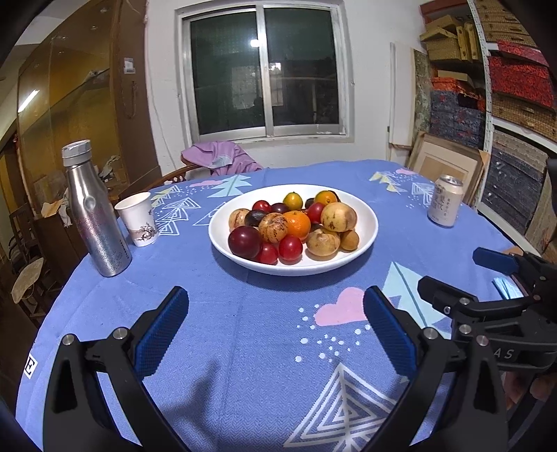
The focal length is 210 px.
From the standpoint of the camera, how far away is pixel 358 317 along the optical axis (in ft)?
0.665

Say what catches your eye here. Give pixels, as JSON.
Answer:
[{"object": "fruit bowl", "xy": [362, 243]}]

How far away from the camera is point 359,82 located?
1141 mm

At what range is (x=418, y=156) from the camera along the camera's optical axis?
1.254m

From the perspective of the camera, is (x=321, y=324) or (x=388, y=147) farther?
(x=388, y=147)

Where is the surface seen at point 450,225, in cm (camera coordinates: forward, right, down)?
(31.8, 34.6, -0.7)

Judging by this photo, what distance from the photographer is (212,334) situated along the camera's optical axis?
197 millimetres

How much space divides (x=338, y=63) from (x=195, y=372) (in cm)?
174.9

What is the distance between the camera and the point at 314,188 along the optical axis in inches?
16.66

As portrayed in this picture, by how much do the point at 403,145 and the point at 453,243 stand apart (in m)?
1.419

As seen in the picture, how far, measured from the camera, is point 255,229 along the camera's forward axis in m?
0.253

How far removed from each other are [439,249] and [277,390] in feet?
1.036

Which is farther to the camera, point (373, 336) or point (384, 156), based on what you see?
point (384, 156)

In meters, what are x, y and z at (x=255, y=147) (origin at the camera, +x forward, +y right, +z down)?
(1.370, -0.132, -0.551)

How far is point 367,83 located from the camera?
44.94 inches

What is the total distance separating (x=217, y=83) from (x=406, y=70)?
1.399m

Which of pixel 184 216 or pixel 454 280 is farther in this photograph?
pixel 184 216

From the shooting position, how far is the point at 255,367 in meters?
0.166
